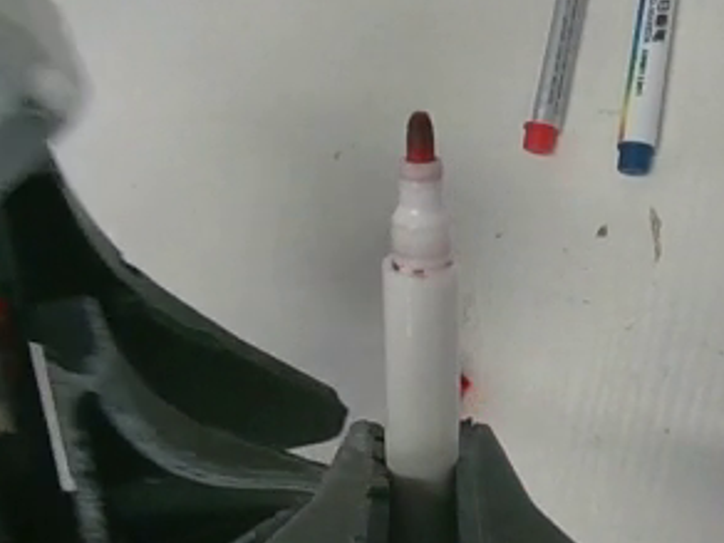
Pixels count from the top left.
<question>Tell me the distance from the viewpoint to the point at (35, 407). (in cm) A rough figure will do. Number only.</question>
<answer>19</answer>
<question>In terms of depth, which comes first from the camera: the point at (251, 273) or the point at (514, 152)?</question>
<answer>point at (514, 152)</answer>
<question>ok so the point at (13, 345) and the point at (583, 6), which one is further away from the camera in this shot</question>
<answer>point at (583, 6)</answer>
